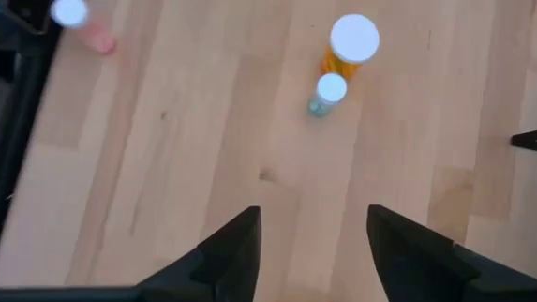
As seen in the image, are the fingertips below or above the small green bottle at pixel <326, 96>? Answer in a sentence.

The fingertips appear below the small green bottle at pixel <326, 96> in the image.

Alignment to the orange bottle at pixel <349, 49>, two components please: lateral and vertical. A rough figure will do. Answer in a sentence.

The end effector points straight at the orange bottle at pixel <349, 49> after shifting 44 millimeters right and 60 millimeters up.

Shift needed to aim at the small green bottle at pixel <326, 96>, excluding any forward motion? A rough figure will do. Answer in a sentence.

To point right at the small green bottle at pixel <326, 96>, I need to shift 24 millimeters right and 20 millimeters up.

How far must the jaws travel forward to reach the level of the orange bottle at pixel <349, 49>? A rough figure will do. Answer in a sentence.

To be level with the orange bottle at pixel <349, 49>, the gripper must still advance 195 millimeters.

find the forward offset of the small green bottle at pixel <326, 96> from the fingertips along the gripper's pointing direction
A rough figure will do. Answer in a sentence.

The fingertips would come level with the small green bottle at pixel <326, 96> after a forward move of 179 millimeters.

